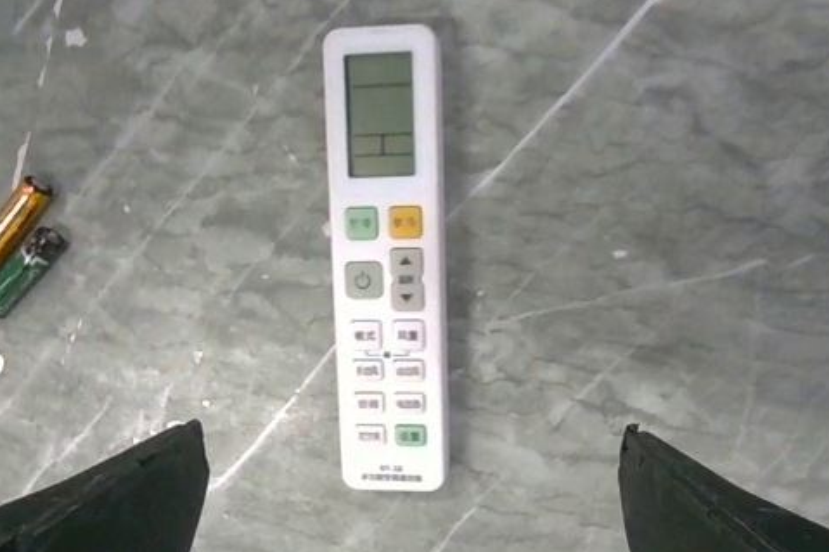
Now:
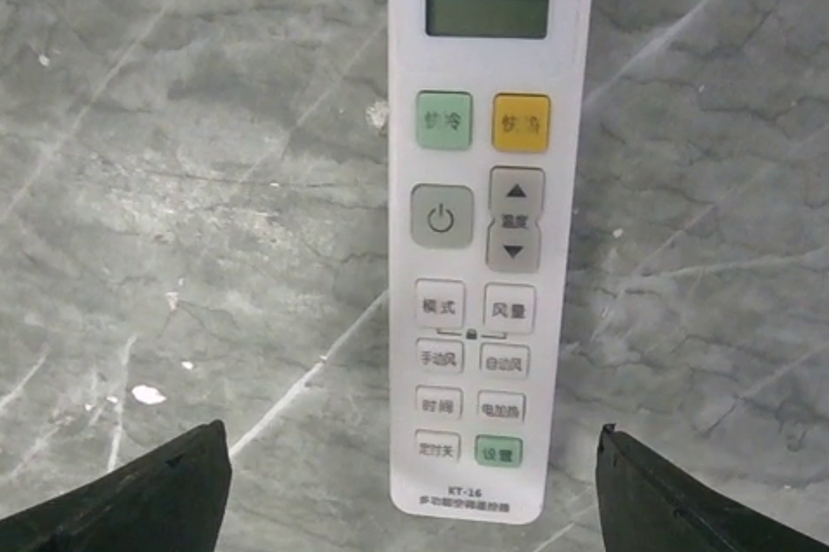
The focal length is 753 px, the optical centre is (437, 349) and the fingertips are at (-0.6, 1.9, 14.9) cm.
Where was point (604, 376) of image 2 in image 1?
[484, 391]
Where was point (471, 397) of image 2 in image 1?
[389, 396]
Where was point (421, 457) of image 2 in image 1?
[360, 443]
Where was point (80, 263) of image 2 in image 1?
[138, 336]
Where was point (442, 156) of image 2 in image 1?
[361, 244]
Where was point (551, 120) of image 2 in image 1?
[422, 219]
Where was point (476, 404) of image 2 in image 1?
[393, 401]
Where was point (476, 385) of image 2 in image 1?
[392, 388]
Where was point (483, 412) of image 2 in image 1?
[398, 406]
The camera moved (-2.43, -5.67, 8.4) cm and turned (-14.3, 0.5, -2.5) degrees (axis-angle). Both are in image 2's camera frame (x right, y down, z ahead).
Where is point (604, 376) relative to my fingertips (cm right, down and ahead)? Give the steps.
In image 1: (484, 391)
Lens distortion: small
Corrected for the turn = (484, 391) rotated by (14.3, -0.5, 2.5) degrees = (480, 203)
Shift in y = 203 − 376 = -173 px
Pixels from centre = 203 − 349 = -146 px
Depth = (focal length × move down − pixels from centre × move ahead) / shift = (753 × (-5.67) − (-146) × 8.4) / (-173) = (-4269.51 − (-1226.4)) / (-173) = -3043.11 / (-173) = 17.6 cm
Right of the camera = (x − centre x) × depth / focal length = (604 − 437) × 17.6 / 753 = 3.9 cm
Down from the camera = (y − centre y) × depth / focal length = (376 − 349) × 17.6 / 753 = 0.6 cm
Offset = (right, down, depth) − fingertips = (3.9, 0.6, 17.6) − (-0.6, 1.9, 14.9) = (4.5, -1.3, 2.7) cm
Between the fingers? no
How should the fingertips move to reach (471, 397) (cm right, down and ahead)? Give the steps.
In image 1: (389, 396)
Lens distortion: small
Corrected for the turn = (389, 396) rotated by (14.3, -0.5, 2.5) degrees = (384, 204)
Shift in y = 204 − 397 = -193 px
Pixels from centre = 204 − 349 = -145 px
Depth = (focal length × move down − pixels from centre × move ahead) / shift = (753 × (-5.67) − (-145) × 8.4) / (-193) = (-4269.51 − (-1218)) / (-193) = -3051.51 / (-193) = 15.8 cm
Right of the camera = (x − centre x) × depth / focal length = (471 − 437) × 15.8 / 753 = 0.7 cm
Down from the camera = (y − centre y) × depth / focal length = (397 − 349) × 15.8 / 753 = 1.0 cm
Offset = (right, down, depth) − fingertips = (0.7, 1.0, 15.8) − (-0.6, 1.9, 14.9) = (1.3, -0.9, 0.9) cm
Between the fingers? maybe
